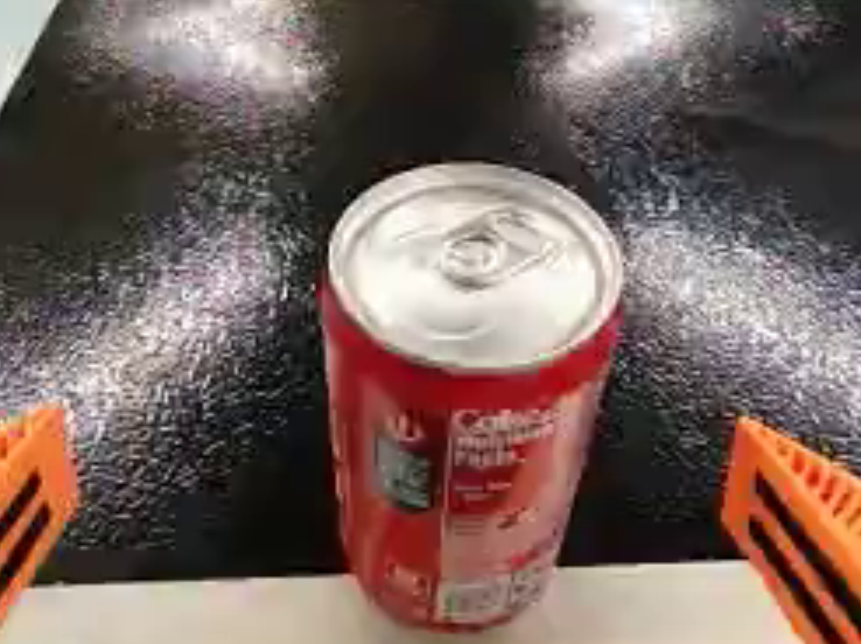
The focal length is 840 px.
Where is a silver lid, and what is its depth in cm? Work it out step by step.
Pixel: (470, 264)
Opposite edges: (330, 269), (621, 269)
Size in pixels = 621 - 330 = 291 px
Physical size: about 5.5 cm
Distance from the camera = focal length * physical size / size in pixels = 840 * 5.5 / 291 = 15.9 cm
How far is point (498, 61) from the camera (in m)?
0.42
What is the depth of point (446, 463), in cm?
15.9
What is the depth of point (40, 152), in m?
0.36
